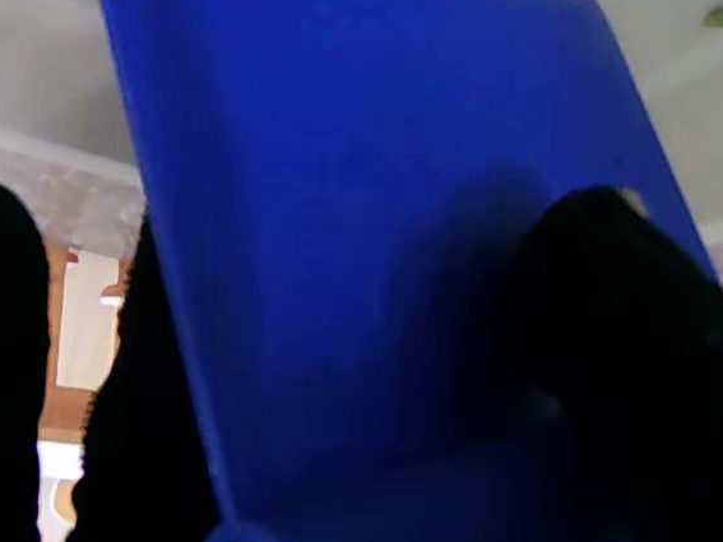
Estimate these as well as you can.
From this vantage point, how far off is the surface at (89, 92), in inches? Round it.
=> 7
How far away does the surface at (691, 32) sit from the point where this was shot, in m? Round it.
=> 0.18
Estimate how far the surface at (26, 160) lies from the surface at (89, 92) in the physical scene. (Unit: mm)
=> 124
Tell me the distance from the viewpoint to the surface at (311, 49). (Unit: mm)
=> 102
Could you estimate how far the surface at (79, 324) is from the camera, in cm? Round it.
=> 38
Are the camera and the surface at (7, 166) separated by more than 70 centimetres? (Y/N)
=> N
